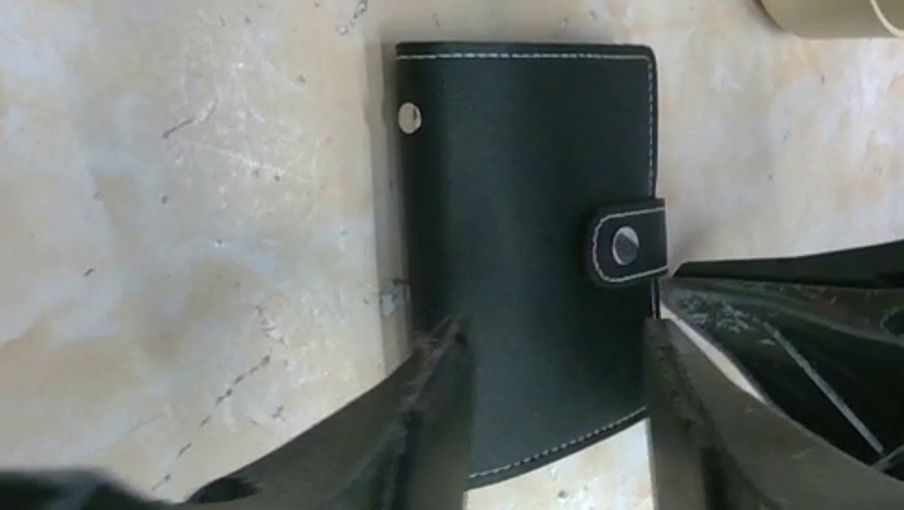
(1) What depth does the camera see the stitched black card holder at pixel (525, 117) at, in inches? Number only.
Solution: 7.4
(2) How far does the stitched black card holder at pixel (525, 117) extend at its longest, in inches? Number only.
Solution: 4.1
